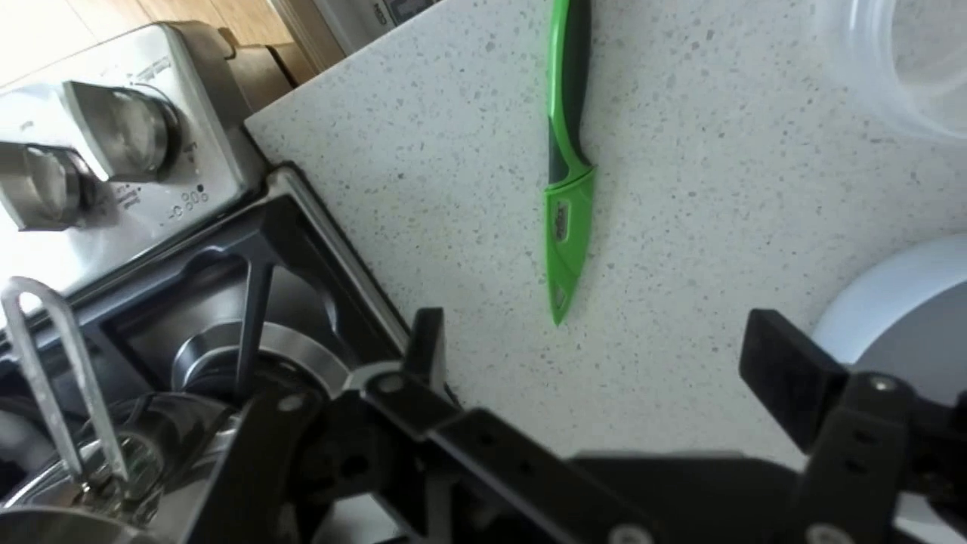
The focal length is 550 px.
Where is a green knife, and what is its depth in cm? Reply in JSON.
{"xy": [573, 75], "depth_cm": 28.9}
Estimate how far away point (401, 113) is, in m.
0.310
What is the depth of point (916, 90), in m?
0.285
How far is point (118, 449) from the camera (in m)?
0.243
